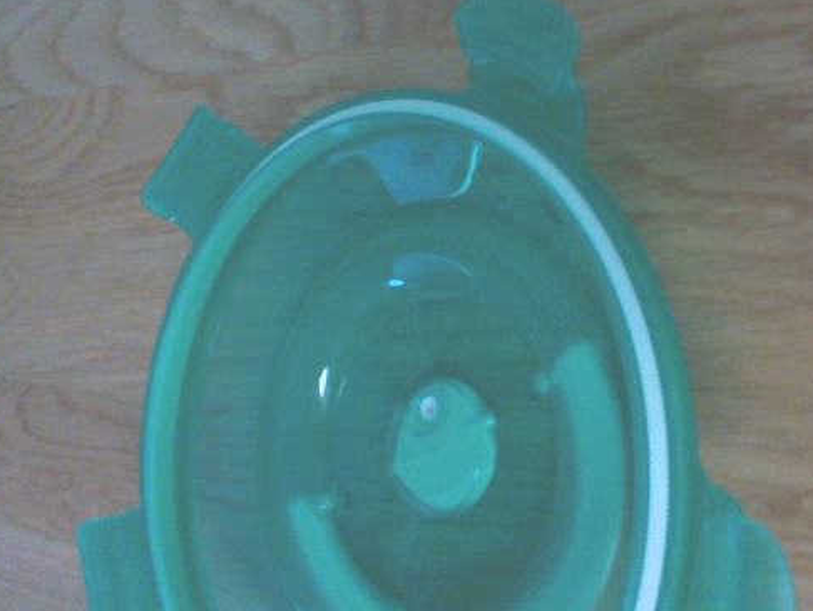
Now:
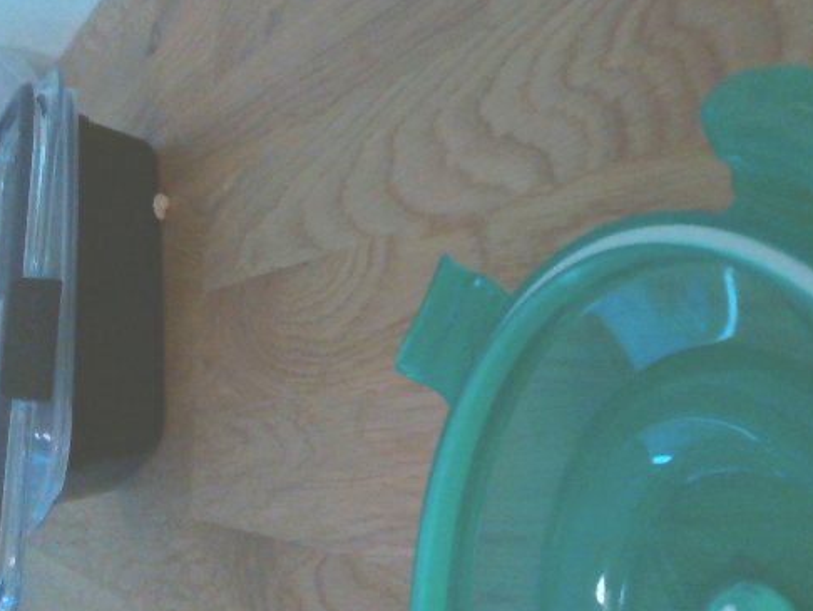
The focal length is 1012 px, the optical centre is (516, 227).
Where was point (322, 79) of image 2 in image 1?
out of view
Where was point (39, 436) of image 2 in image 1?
out of view
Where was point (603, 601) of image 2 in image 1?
[322, 396]
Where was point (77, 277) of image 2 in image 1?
out of view
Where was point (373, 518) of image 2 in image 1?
[87, 348]
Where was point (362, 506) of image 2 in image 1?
[74, 338]
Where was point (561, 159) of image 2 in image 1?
[301, 36]
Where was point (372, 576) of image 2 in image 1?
[84, 400]
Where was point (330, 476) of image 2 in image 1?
[37, 312]
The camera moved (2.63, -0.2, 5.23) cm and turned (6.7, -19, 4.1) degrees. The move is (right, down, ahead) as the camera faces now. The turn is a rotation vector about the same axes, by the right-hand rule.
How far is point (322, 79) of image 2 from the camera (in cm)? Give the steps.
Same point in image 1: out of view, so can't triangulate
Depth ≈ 41.2 cm
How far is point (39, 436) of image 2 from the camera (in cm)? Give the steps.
Same point in image 1: out of view, so can't triangulate
Depth ≈ 48.4 cm
